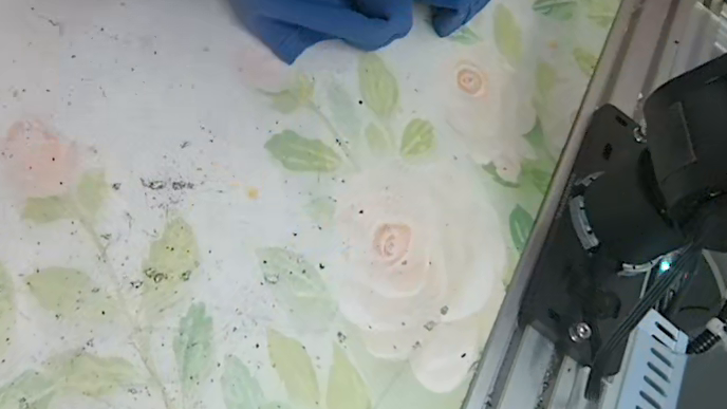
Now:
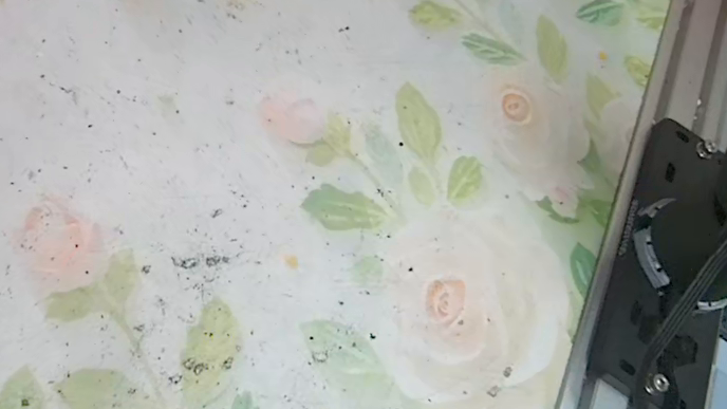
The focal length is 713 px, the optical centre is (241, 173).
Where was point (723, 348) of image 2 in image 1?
[648, 313]
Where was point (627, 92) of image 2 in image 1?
[573, 78]
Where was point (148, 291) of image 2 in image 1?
[117, 205]
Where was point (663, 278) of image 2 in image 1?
[592, 240]
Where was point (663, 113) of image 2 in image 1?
[605, 100]
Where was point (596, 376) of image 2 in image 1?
[526, 323]
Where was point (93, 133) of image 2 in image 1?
[76, 63]
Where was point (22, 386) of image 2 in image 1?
out of view
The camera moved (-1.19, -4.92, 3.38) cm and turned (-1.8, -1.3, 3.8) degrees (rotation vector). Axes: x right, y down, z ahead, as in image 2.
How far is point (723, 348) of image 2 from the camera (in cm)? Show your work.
Match in image 1: (648, 313)
Lens distortion: small, but non-square pixels can throw off triangulation
Depth ≈ 44.6 cm
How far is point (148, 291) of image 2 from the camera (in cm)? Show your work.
Match in image 1: (117, 205)
Lens distortion: small, but non-square pixels can throw off triangulation
Depth ≈ 37.6 cm
